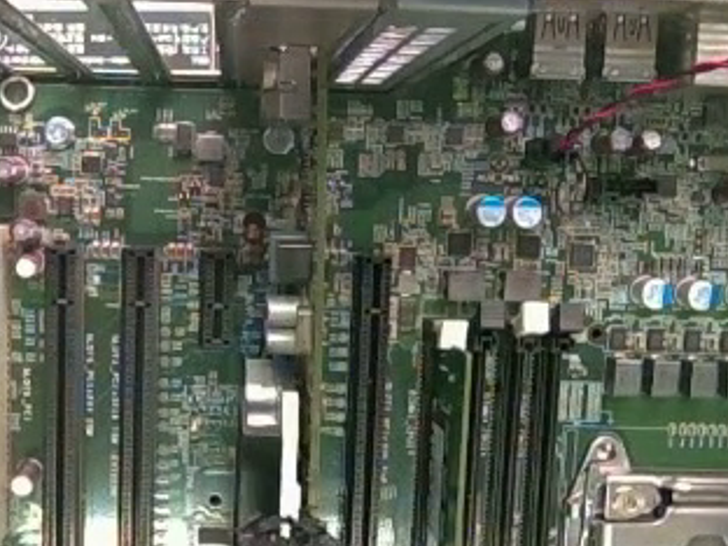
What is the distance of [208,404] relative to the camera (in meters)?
0.282

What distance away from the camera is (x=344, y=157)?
0.925ft

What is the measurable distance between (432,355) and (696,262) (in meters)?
0.087

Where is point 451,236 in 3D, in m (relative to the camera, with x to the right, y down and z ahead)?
(0.026, -0.011, 0.287)

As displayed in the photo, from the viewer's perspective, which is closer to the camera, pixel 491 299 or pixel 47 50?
pixel 47 50

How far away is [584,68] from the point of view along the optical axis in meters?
0.276

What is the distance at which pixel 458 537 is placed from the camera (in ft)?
0.959

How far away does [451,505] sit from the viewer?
0.291m

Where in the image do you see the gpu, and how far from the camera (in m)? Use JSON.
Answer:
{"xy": [276, 409], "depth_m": 0.215}

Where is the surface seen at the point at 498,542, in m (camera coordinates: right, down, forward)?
(0.041, 0.085, 0.296)

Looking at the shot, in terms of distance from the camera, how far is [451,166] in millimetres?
286

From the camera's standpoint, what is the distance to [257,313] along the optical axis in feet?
0.920

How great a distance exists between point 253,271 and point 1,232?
7.6 centimetres

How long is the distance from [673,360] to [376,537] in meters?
0.106

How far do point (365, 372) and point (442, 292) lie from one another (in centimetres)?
3.4

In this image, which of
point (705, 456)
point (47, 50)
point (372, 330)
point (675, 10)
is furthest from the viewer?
point (705, 456)

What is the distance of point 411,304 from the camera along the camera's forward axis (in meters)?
0.288

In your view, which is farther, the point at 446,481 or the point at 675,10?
the point at 446,481
